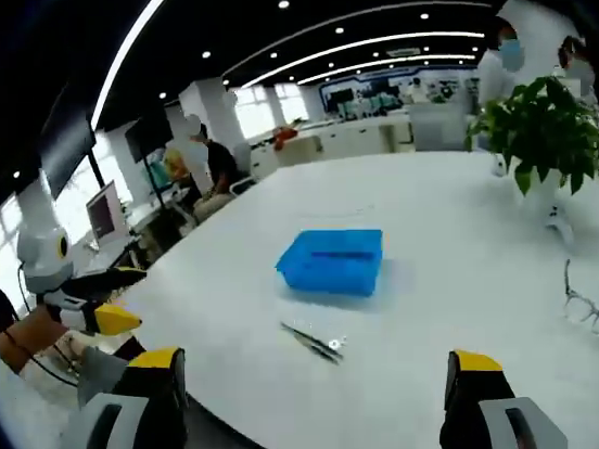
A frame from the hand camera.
Which one is closer up, point 257,360 or point 220,267?

point 257,360

Which one is closer up, point 279,107 or point 153,300?

point 153,300

Which one is closer up, point 447,194 or point 374,84?

point 447,194

